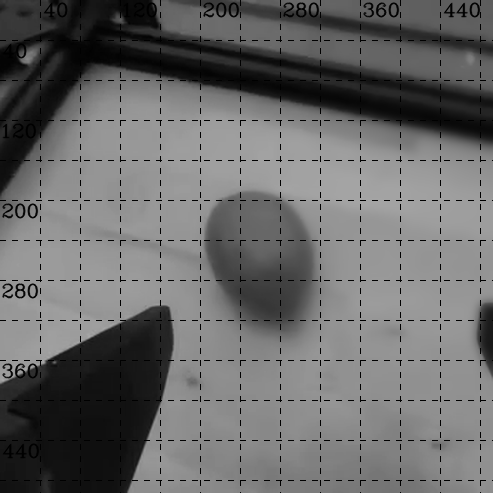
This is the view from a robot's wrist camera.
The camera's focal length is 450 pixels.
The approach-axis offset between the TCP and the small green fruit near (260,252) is 7.7 centimeters.
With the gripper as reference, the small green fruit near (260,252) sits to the left.
